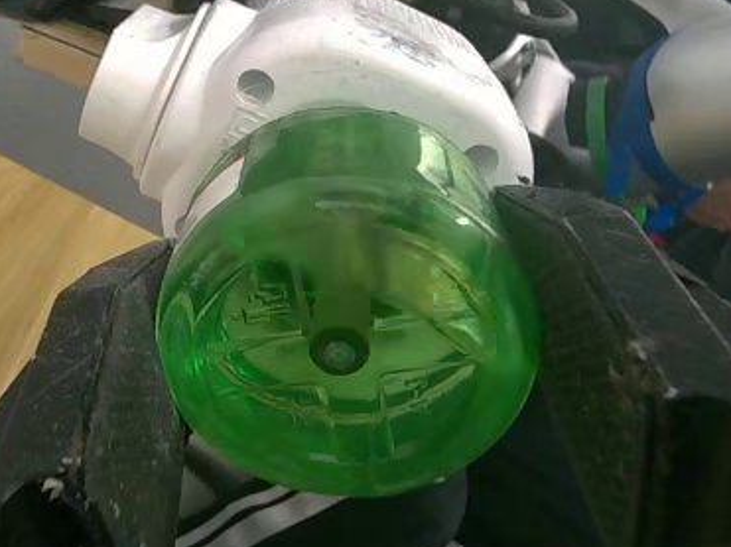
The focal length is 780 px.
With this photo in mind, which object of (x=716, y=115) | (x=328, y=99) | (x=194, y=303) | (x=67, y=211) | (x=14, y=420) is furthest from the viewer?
(x=67, y=211)

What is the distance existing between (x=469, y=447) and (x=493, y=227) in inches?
1.04

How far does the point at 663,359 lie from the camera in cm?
6.6

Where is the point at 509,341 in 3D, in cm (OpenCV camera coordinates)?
(1.6, 0.7, 8.7)

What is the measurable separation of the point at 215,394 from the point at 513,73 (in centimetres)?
23.6

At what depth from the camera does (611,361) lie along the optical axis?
2.75 inches

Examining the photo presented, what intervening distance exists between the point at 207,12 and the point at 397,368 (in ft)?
0.247

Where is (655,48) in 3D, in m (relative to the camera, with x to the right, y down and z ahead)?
(0.113, -0.088, 0.308)

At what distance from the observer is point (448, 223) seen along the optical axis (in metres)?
0.083

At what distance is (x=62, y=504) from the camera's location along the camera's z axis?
62 millimetres

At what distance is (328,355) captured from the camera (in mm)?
89

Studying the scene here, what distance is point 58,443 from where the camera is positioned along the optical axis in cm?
6.2

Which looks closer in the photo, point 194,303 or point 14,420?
point 14,420

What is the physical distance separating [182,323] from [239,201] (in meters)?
0.015

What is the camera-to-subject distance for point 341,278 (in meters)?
0.084

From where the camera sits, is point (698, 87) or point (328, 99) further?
point (698, 87)

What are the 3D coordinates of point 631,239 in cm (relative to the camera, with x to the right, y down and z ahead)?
(2.6, -0.4, 8.1)

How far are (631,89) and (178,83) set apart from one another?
0.227 m

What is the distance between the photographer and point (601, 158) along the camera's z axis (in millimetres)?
310

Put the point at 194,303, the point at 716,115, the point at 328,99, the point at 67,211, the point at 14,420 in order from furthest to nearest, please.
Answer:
1. the point at 67,211
2. the point at 716,115
3. the point at 328,99
4. the point at 194,303
5. the point at 14,420

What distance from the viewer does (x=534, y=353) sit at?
0.089 meters

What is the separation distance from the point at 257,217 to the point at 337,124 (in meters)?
0.023
